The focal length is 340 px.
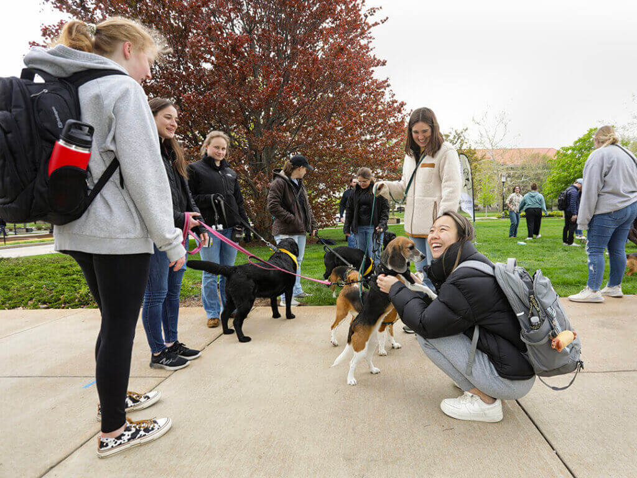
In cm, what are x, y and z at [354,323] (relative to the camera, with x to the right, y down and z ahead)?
(31, 71, 282)

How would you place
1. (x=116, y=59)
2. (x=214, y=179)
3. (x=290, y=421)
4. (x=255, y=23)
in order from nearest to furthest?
1. (x=116, y=59)
2. (x=290, y=421)
3. (x=214, y=179)
4. (x=255, y=23)

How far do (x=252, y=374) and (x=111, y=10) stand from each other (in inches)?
472

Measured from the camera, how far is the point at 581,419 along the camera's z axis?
218 centimetres

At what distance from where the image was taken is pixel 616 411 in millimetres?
2244

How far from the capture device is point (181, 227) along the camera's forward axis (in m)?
2.89

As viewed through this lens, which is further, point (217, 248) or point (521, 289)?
point (217, 248)

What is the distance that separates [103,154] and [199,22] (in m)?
10.8

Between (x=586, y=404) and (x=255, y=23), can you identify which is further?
(x=255, y=23)

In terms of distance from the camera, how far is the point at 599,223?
4.38 m

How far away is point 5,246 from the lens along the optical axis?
56.5ft

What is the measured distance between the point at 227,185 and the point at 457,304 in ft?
10.5

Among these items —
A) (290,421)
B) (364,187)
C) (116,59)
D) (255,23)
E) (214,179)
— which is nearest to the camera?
(116,59)

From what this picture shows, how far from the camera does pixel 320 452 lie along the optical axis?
1950 mm

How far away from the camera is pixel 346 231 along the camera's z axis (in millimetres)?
6574

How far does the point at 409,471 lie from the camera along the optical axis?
178cm

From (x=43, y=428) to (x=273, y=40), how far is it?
11.6 metres

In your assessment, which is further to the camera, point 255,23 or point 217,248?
point 255,23

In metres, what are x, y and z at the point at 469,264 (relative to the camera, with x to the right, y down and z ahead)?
(0.96, 0.16, 2.12)

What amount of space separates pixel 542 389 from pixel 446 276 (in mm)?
1213

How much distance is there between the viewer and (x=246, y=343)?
3668 mm

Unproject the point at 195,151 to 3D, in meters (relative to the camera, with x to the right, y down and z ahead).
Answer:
(-4.05, -2.88, 11.06)

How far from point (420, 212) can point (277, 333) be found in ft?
6.96
